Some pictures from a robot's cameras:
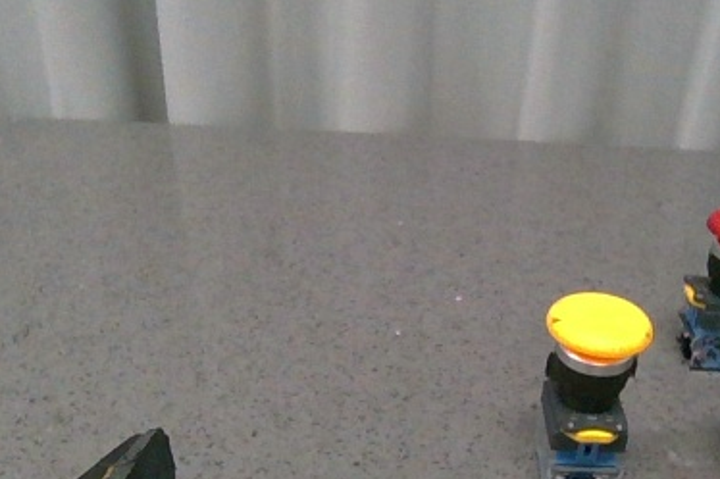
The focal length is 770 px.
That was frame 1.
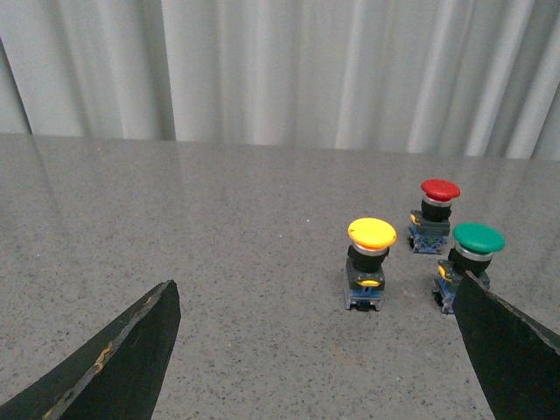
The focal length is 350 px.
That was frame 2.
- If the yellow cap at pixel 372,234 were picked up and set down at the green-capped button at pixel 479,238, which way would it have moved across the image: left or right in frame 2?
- right
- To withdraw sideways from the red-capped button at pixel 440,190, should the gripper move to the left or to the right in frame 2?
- left
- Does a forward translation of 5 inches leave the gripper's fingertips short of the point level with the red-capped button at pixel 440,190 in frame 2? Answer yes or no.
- yes
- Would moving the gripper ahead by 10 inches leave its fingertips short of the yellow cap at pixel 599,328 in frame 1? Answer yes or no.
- no
